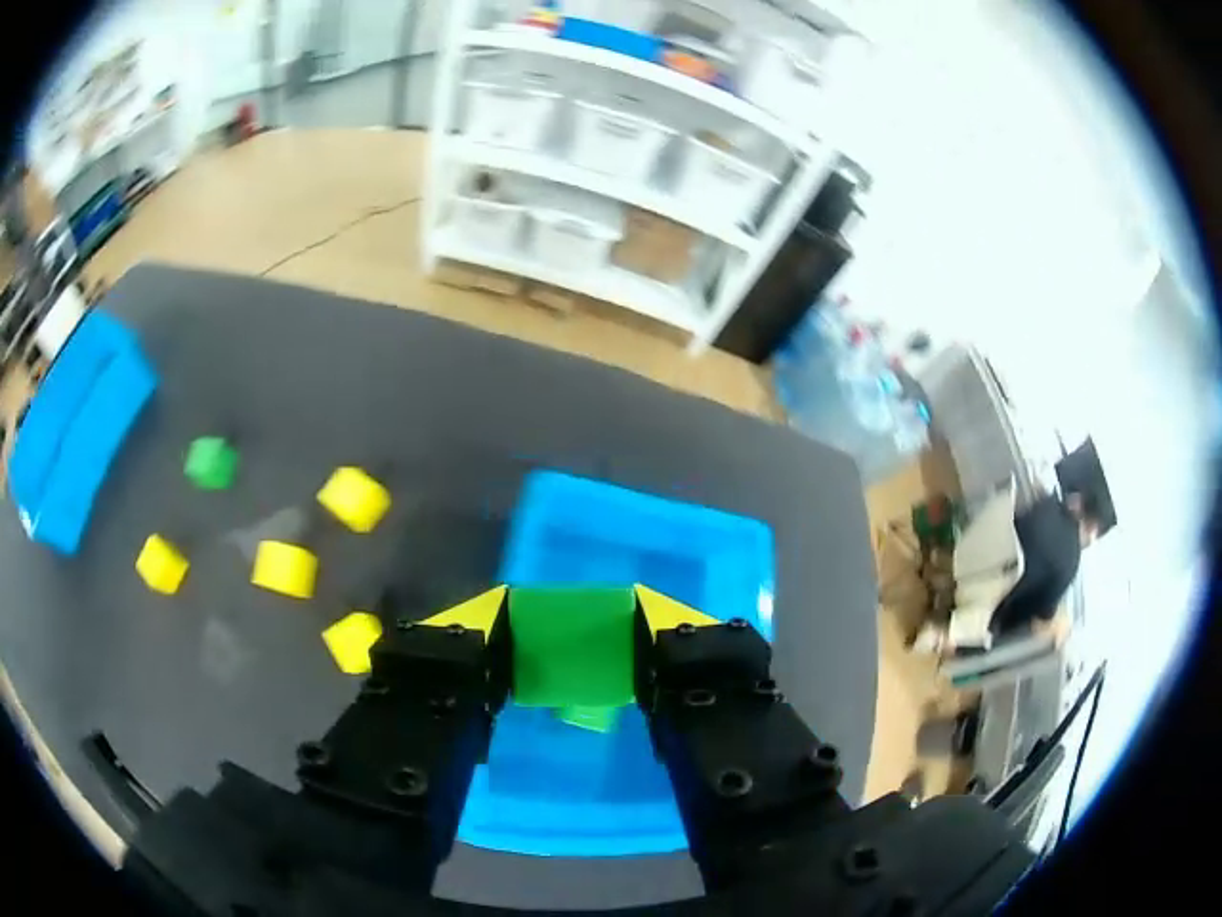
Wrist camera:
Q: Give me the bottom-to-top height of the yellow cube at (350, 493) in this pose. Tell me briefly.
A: In this pose, the height of the yellow cube at (350, 493) is 2.9 cm.
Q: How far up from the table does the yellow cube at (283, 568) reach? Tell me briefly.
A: In this pose, the height of the yellow cube at (283, 568) is 3.0 cm.
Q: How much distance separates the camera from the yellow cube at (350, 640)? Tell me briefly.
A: Relative to the camera, the yellow cube at (350, 640) sits at a depth of 19.4 cm.
